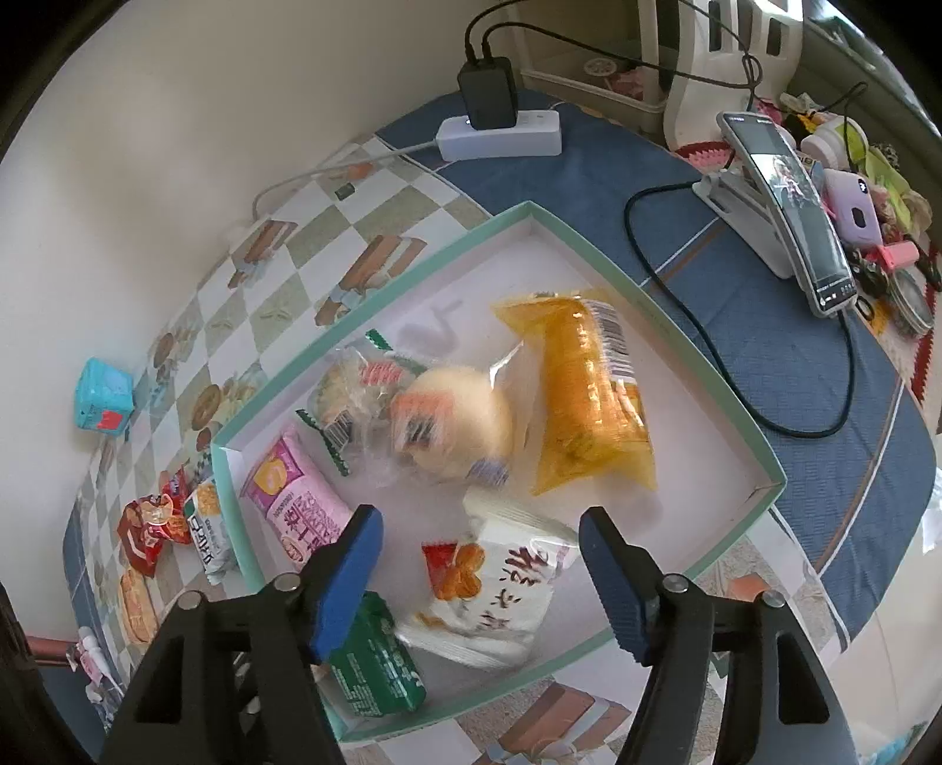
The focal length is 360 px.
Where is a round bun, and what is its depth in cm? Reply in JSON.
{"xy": [454, 421], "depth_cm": 15.8}
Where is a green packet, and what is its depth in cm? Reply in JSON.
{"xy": [377, 665], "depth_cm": 15.4}
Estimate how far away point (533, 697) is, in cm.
15.5
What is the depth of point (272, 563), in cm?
21.2
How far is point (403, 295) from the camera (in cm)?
22.9
